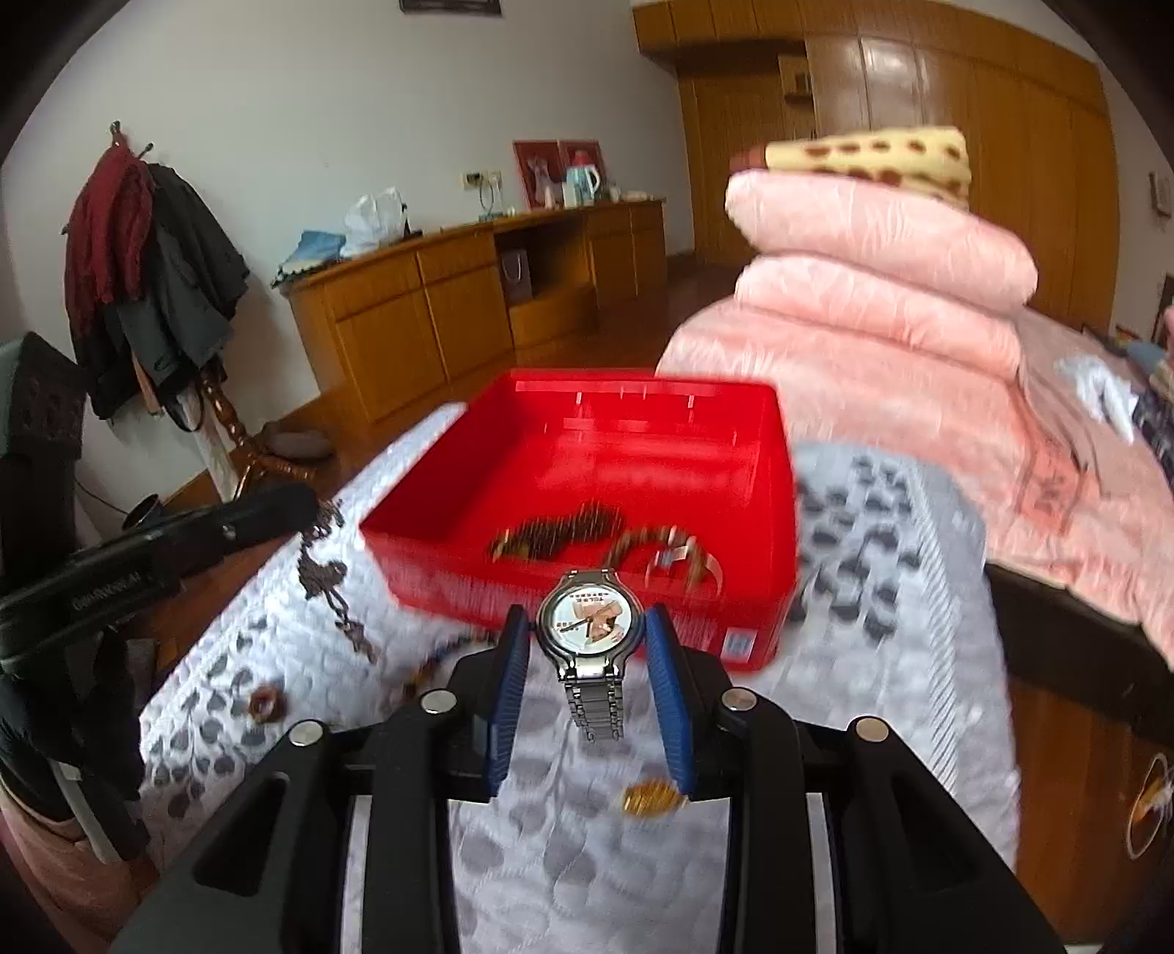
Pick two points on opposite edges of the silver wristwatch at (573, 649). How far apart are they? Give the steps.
True size ≈ 2.3 cm
Opposite edges: (539, 642), (626, 660)
Size in pixels = sqrt((626 - 539)^2 + (660 - 642)^2) = 89 px
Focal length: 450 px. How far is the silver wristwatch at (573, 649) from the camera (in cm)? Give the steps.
Distance = focal length * true size / size in pixels = 450 * 2.3 / 89 = 11.6 cm
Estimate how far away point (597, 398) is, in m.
0.401
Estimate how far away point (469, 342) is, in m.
1.745
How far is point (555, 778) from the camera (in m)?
0.189
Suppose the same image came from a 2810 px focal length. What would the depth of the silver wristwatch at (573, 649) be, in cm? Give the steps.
Distance = focal length * true size / size in pixels = 2810 * 2.3 / 89 = 72.6 cm
